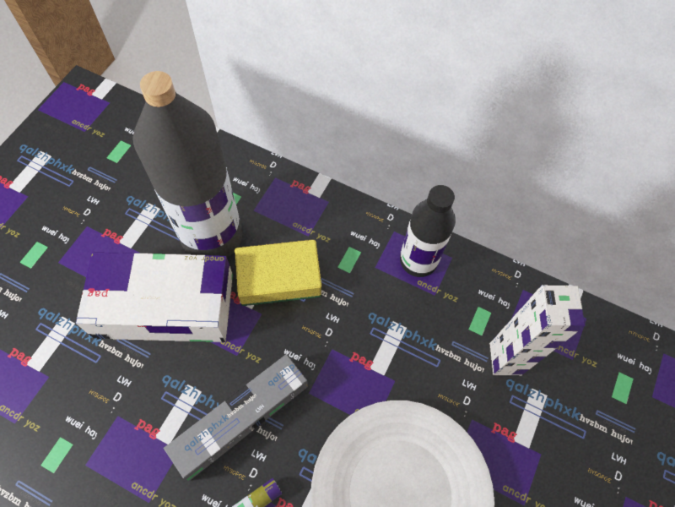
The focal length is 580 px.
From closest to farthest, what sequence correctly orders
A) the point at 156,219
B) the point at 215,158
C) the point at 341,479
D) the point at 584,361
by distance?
the point at 215,158
the point at 341,479
the point at 584,361
the point at 156,219

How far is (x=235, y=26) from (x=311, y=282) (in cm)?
66.8

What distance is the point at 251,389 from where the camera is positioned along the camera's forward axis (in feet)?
2.299

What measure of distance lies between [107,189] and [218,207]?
254 mm

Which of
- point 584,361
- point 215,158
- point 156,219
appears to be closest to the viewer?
point 215,158

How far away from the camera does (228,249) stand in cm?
80.0

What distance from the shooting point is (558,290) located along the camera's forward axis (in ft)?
1.923

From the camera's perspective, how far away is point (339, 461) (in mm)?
690

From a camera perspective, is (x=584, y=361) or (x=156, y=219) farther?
(x=156, y=219)

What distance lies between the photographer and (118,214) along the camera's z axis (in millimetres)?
841

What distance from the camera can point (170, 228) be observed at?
0.833 m

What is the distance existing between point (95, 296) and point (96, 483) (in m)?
0.222

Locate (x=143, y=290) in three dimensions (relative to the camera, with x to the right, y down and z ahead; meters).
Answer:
(-0.242, 0.046, 0.724)

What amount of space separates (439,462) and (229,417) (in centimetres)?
25.9

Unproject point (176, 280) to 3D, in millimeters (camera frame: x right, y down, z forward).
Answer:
(-203, 35, 731)

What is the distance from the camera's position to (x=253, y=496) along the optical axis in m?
0.664

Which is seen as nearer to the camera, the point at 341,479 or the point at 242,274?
the point at 341,479

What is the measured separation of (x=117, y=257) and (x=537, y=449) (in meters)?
0.580

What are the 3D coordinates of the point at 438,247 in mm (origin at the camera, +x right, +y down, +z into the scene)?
(127, -8, 727)

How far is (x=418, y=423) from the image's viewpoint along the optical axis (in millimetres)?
710

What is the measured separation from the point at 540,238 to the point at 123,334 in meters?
0.916

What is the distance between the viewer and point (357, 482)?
0.688m

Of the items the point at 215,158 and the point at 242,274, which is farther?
the point at 242,274
